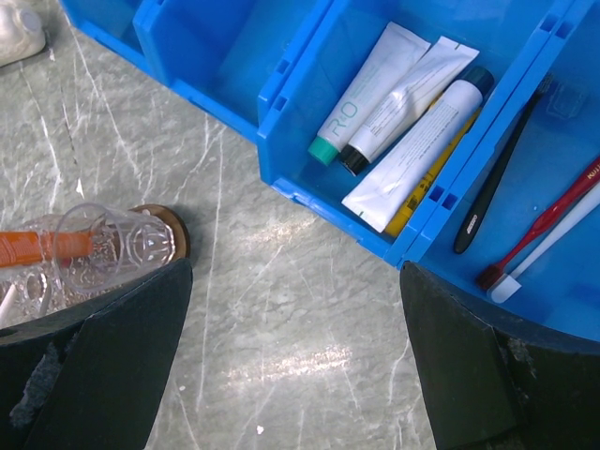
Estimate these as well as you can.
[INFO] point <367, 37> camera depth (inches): 14.0
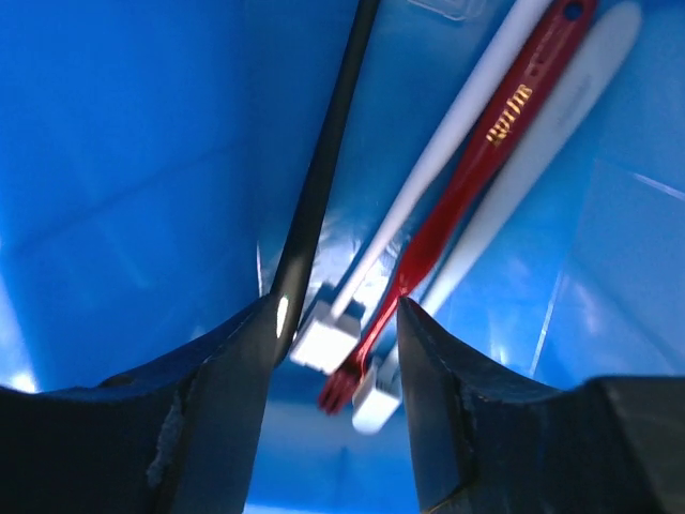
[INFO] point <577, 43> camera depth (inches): 5.2
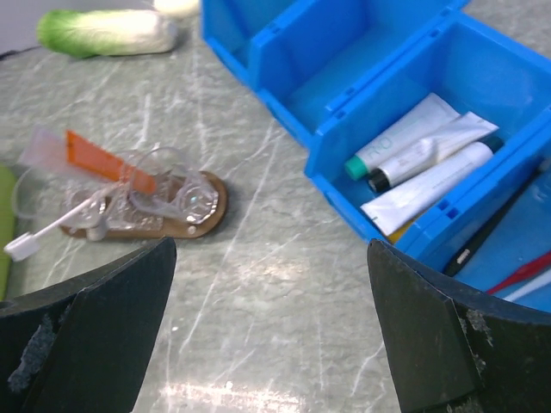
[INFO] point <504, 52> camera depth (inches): 13.2
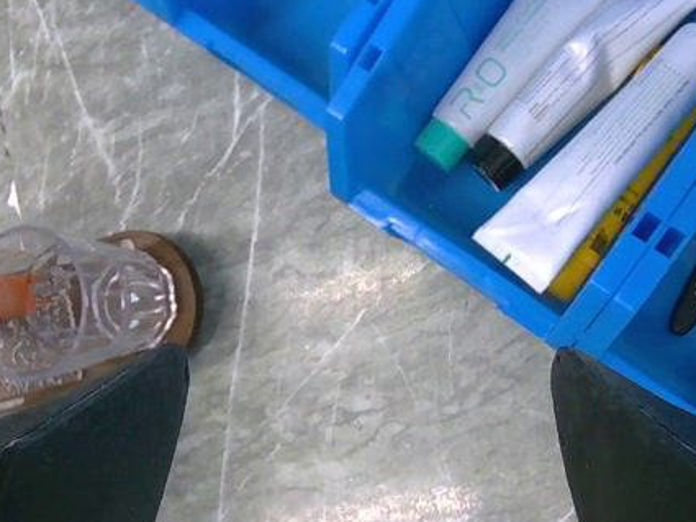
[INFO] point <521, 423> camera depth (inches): 14.5
